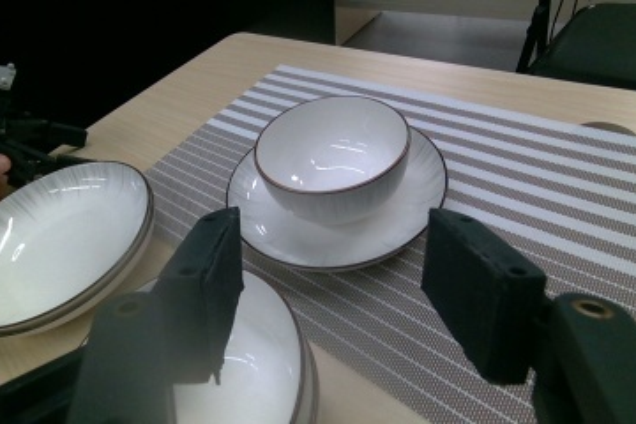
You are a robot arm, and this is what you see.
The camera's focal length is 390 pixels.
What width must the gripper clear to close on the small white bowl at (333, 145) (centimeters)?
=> ~10.9 cm
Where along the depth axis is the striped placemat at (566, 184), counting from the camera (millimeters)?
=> ~308 mm
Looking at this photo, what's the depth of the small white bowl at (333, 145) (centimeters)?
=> ~30.9 cm
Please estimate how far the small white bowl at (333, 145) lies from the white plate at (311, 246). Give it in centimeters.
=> ~8.2 cm
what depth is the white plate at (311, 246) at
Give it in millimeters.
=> ~303 mm
